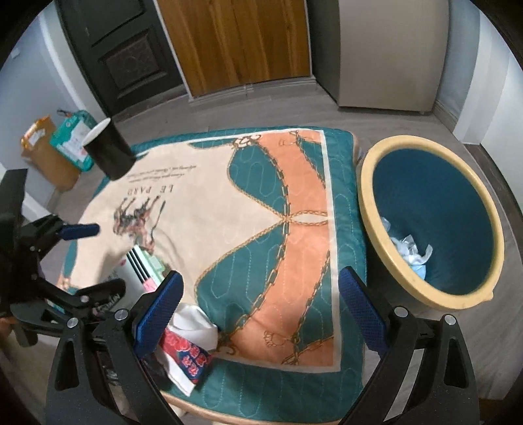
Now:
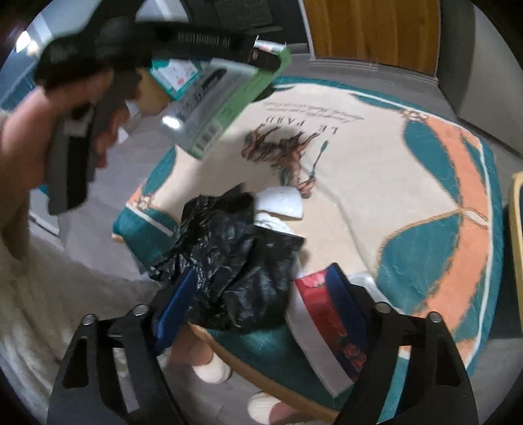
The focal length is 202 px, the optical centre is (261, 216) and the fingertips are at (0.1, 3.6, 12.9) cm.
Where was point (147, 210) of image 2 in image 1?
[69, 289]
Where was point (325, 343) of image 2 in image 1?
[172, 359]
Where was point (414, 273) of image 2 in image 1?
[235, 293]
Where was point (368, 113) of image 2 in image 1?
[201, 158]
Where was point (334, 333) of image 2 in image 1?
[174, 350]
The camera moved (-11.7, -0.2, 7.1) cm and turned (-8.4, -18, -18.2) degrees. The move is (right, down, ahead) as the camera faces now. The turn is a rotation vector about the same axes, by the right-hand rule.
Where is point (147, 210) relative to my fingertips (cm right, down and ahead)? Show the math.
In image 1: (69, 289)
Lens distortion: too large to triangulate
Estimated depth: about 25.2 cm
Right of the camera: about -16.1 cm
Down from the camera: about -0.8 cm
Offset = (right, down, depth) - fingertips = (-16.1, -0.8, 25.2) - (0.1, 3.6, 12.9) = (-16.2, -4.4, 12.3) cm
If I closed now, would that point be between the fingertips? no
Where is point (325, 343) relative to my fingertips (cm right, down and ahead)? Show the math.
In image 1: (172, 359)
Lens distortion: too large to triangulate
Estimated depth: about 11.8 cm
Right of the camera: about 4.5 cm
Down from the camera: about 9.0 cm
Offset = (right, down, depth) - fingertips = (4.5, 9.0, 11.8) - (0.1, 3.6, 12.9) = (4.4, 5.4, -1.1) cm
If I closed now, would that point be between the fingertips? no
